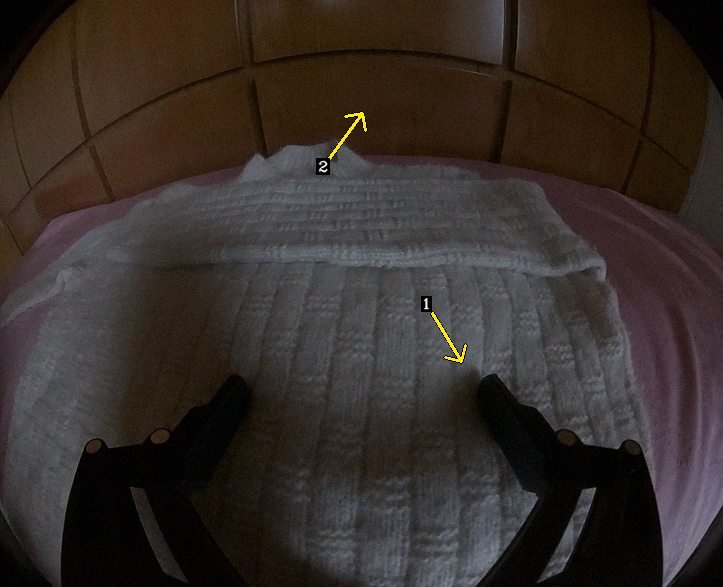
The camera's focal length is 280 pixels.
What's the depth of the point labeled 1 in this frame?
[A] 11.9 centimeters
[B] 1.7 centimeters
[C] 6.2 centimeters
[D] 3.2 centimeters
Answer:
[A]
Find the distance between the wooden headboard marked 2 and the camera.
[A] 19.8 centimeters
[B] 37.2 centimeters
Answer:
[B]
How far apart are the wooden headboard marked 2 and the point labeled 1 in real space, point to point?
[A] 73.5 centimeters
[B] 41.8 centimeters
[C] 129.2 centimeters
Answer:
[B]
